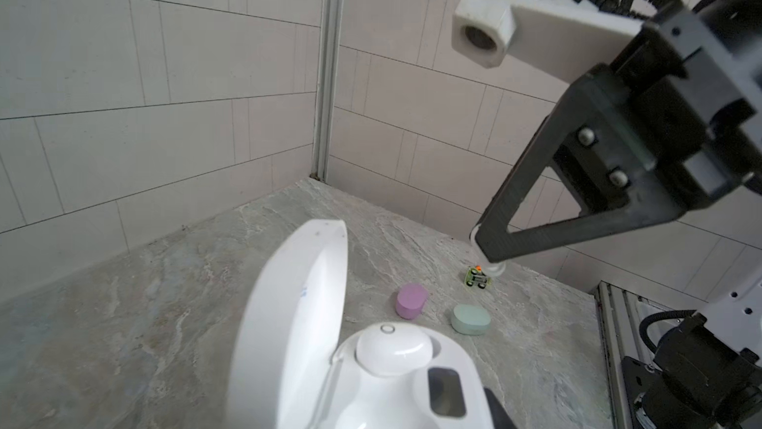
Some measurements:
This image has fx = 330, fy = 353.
Operator: Is the smooth white earbud's width under 0.79 centimeters? True or false?
Robot: false
Operator: What's the range from the camera to the lid? Reply in plain English.
Robot: It's roughly 6.5 centimeters from the lens.
